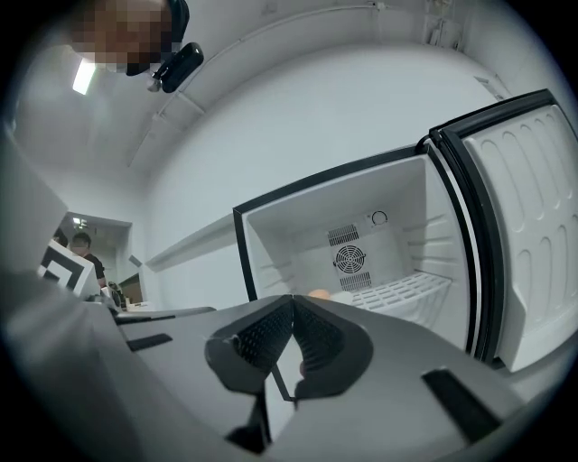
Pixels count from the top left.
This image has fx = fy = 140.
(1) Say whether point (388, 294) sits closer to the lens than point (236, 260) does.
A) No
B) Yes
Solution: B
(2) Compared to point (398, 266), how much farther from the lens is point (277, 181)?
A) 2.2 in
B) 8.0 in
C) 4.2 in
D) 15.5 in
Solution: D
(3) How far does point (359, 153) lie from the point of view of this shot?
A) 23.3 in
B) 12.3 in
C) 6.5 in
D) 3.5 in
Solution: A
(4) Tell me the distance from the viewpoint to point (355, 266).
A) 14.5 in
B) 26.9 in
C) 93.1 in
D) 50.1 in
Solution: A
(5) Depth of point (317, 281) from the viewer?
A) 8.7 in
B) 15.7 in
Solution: B
